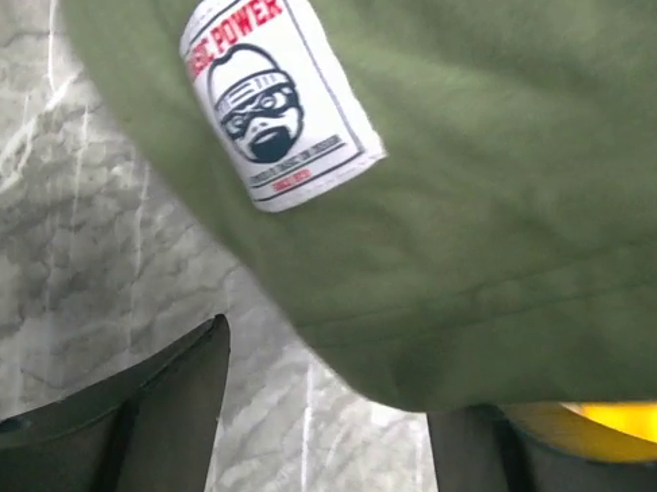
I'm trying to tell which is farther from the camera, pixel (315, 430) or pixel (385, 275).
Pixel (315, 430)
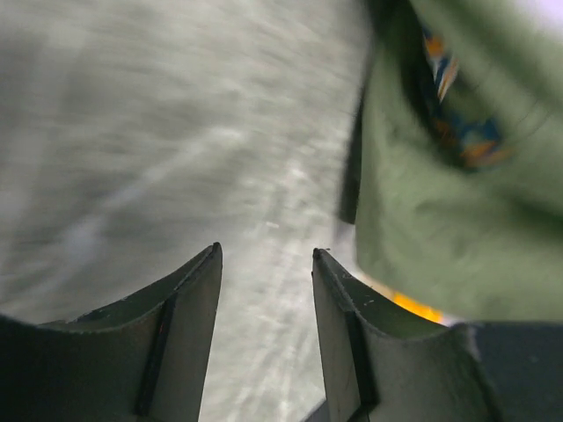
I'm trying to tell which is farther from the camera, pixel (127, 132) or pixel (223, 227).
Pixel (223, 227)
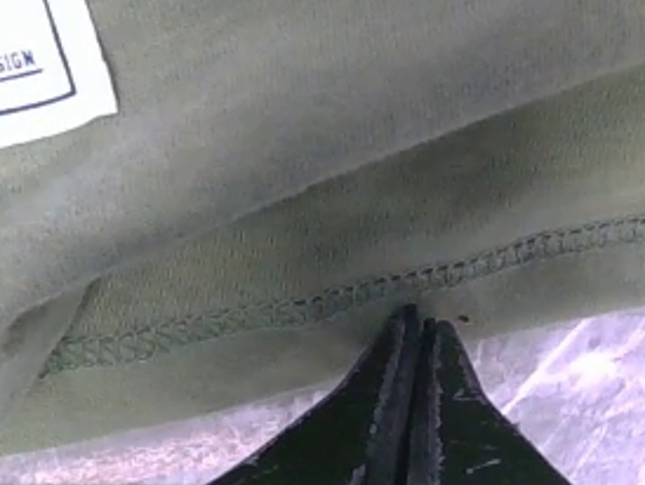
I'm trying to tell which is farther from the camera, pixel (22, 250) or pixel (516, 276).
Pixel (516, 276)
